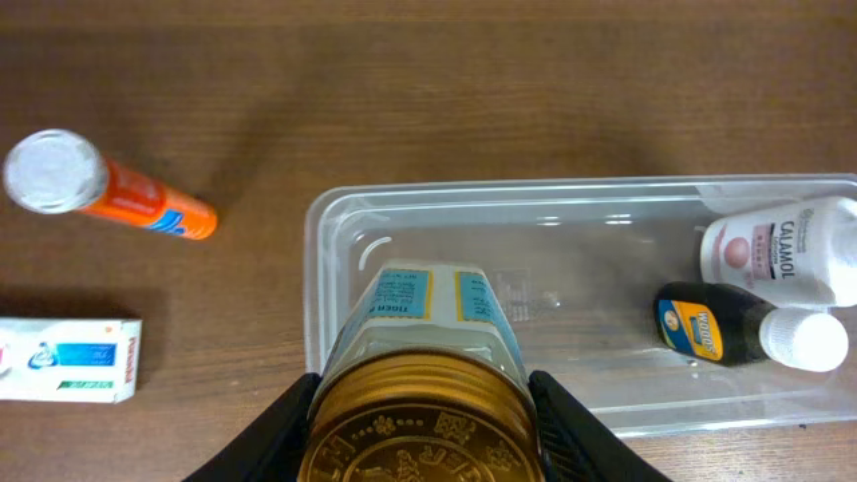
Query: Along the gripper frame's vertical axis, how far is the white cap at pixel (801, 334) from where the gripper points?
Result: down by 2.5 inches
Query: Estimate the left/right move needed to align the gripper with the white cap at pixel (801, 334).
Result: right by 7.3 inches
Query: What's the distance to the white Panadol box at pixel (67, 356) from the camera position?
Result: 10.5 inches
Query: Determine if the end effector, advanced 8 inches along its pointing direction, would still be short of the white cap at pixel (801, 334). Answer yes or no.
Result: no
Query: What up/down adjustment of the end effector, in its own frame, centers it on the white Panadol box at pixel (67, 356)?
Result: down by 4.3 inches
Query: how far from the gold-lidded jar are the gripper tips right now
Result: 1.1 inches
